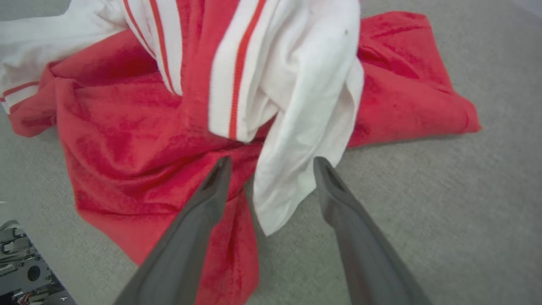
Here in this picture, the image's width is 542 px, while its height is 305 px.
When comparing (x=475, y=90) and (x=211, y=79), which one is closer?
(x=211, y=79)

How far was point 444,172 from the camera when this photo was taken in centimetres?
13.6

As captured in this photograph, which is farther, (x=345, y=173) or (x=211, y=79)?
(x=345, y=173)

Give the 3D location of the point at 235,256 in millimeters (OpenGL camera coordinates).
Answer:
(-19, -60, -115)

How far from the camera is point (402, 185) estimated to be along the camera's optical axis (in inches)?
5.29

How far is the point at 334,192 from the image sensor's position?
0.266 ft

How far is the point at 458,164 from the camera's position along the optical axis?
0.452 ft

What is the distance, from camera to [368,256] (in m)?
0.061

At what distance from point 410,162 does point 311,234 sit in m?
0.083

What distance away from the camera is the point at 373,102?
119 mm

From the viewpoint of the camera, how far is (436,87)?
0.141 meters

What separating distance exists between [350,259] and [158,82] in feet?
0.532

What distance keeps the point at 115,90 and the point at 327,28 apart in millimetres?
135

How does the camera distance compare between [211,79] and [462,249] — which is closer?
[211,79]

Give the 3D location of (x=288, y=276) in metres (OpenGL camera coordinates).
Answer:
(0.012, -0.078, -0.126)

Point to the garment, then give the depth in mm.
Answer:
(127, 140), 116 mm

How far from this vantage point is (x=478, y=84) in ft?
0.521

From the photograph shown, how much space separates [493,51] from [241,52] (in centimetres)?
24.1
